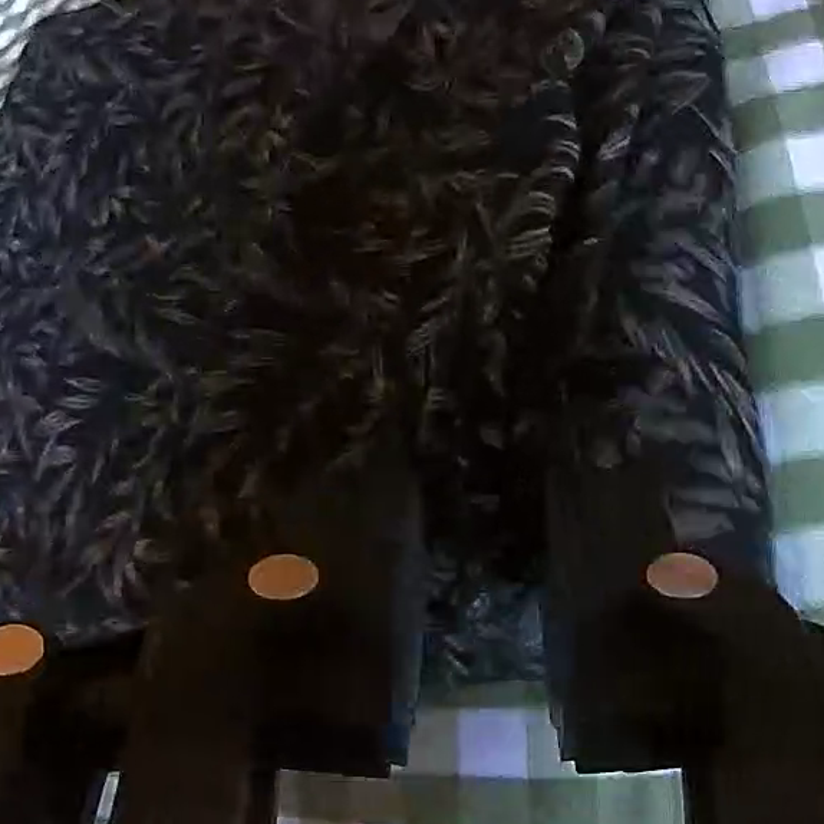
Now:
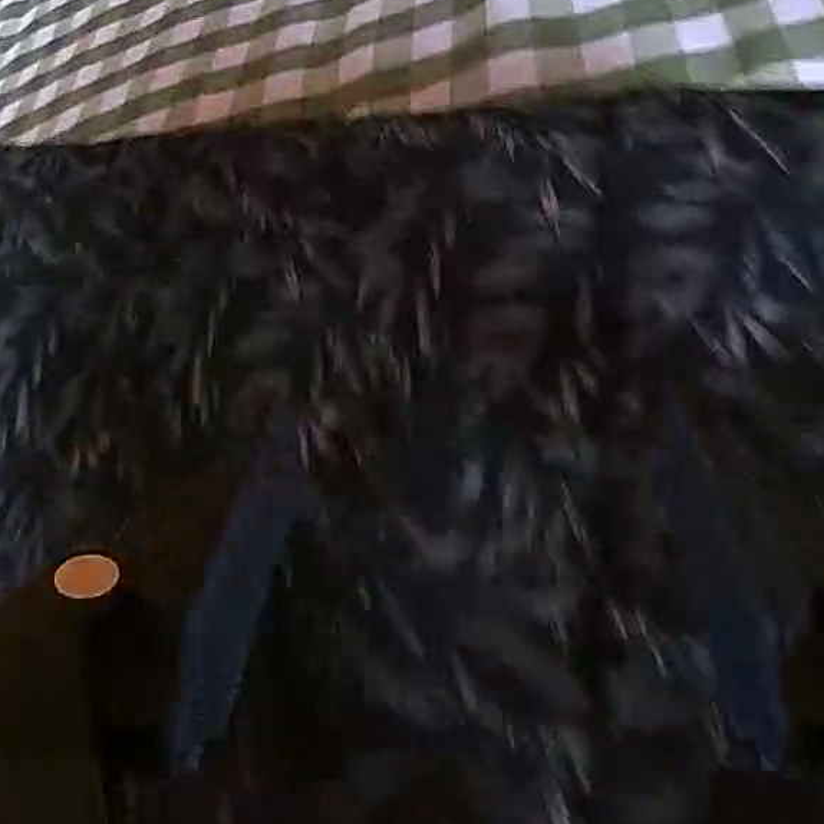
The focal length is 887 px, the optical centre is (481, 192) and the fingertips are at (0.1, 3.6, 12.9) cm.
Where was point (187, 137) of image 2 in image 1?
out of view
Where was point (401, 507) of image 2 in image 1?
[313, 154]
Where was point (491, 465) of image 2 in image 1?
[371, 105]
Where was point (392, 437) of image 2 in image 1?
[314, 110]
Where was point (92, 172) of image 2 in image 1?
[128, 14]
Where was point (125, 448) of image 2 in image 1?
[140, 196]
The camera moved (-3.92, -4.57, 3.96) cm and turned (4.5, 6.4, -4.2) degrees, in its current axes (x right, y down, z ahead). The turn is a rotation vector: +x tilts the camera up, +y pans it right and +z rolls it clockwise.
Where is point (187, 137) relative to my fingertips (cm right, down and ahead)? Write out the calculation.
Match in image 1: out of view, so can't triangulate
Estimated depth ≈ 23.2 cm
Right of the camera ≈ -8.0 cm
Down from the camera ≈ -1.5 cm
Offset = (right, down, depth) - fingertips = (-8.0, -1.5, 23.2) - (0.1, 3.6, 12.9) = (-8.1, -5.1, 10.3) cm
If I closed now, would that point be between the fingertips? no
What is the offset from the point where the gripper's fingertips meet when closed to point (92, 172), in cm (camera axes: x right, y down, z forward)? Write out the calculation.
Match in image 1: (128, 14)
Lens distortion: too large to triangulate
Estimated depth ≈ 23.8 cm
Right of the camera ≈ -11.2 cm
Down from the camera ≈ -0.6 cm
Offset = (right, down, depth) - fingertips = (-11.2, -0.6, 23.8) - (0.1, 3.6, 12.9) = (-11.3, -4.2, 10.9) cm
If I closed now, would that point be between the fingertips? no
